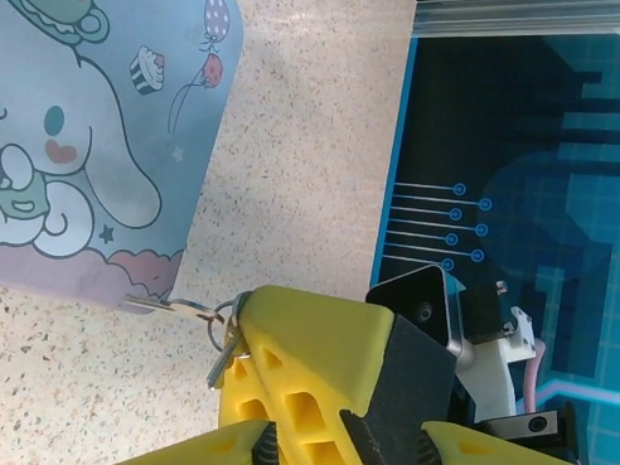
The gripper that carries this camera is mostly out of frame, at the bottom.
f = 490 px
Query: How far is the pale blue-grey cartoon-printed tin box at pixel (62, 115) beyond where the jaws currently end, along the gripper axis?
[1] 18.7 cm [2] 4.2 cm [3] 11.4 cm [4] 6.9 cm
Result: 4
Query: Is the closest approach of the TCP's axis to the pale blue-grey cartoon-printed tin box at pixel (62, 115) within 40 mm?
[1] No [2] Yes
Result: 1
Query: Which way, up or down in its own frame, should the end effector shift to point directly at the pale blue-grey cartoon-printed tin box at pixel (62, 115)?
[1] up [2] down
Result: 1
